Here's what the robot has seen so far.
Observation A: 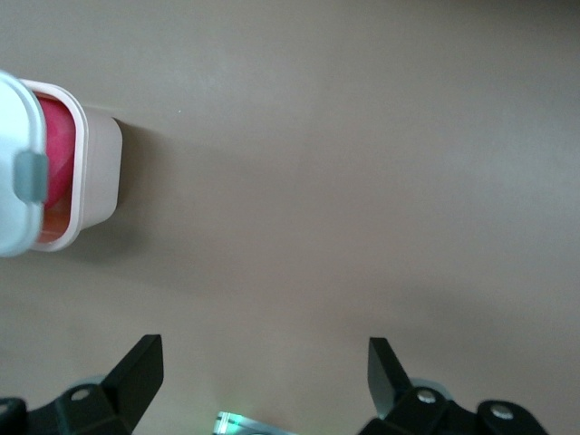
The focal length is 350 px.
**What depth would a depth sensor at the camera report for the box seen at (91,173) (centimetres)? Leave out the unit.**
50.9

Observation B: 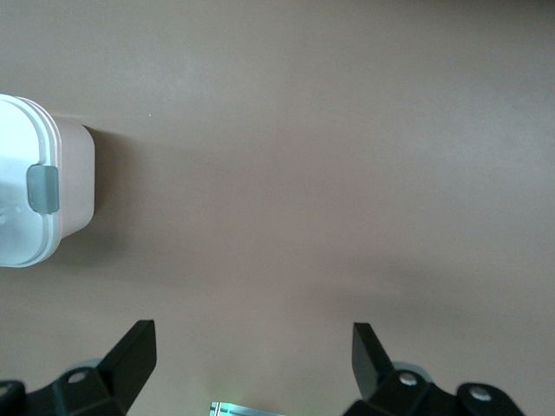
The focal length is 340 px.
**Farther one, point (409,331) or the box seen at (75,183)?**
point (409,331)

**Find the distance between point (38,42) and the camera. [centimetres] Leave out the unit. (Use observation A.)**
60.4

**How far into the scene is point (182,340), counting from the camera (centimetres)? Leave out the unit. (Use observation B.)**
65.1

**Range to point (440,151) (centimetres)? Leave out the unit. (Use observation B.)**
57.5

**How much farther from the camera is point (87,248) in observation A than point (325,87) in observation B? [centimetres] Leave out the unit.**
9.4

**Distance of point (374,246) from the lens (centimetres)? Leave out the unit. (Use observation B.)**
60.7

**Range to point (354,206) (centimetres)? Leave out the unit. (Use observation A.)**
59.4

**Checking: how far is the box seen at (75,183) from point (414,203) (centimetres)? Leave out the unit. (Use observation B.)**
56.5

